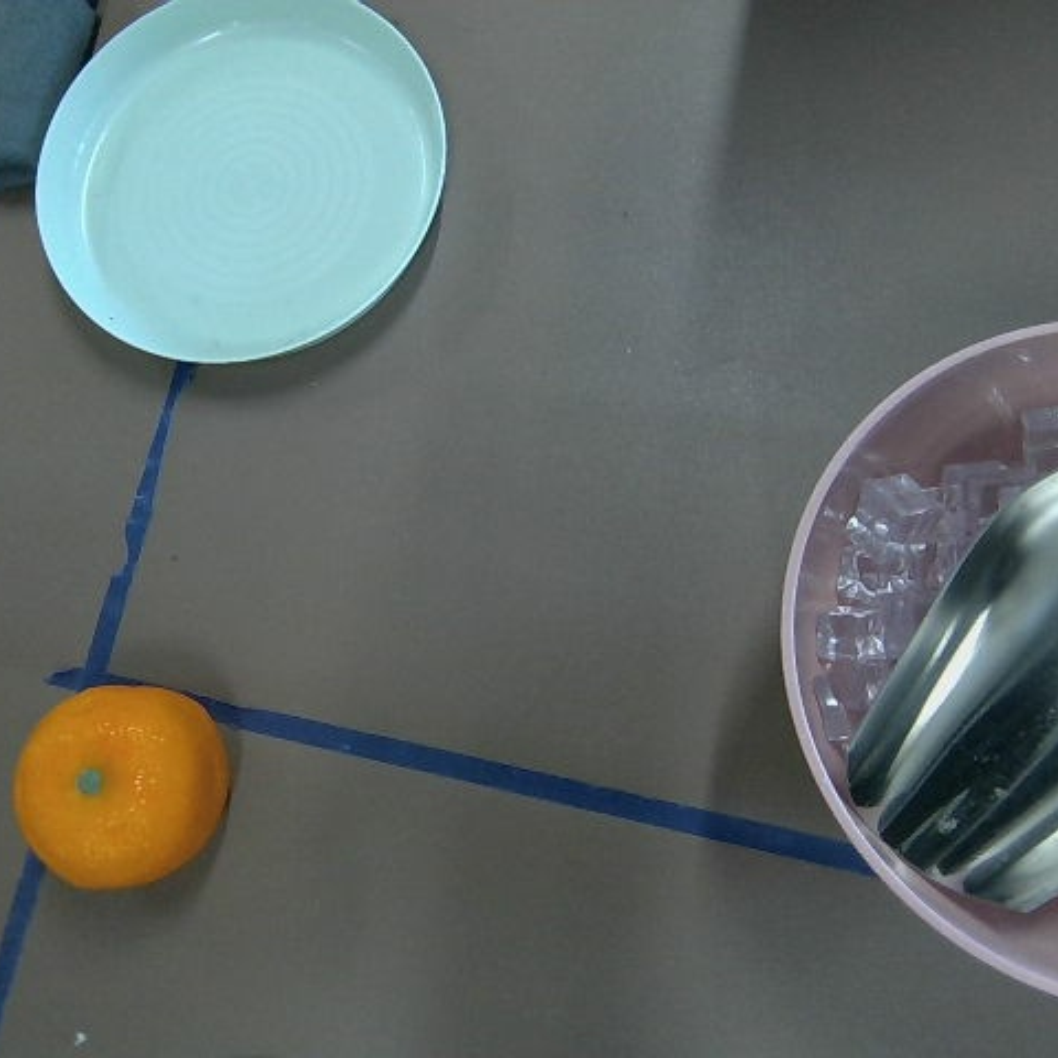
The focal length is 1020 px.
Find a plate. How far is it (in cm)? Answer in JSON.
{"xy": [241, 166], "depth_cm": 46.6}
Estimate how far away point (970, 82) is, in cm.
43.6
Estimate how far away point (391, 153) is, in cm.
45.9
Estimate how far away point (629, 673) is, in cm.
39.9
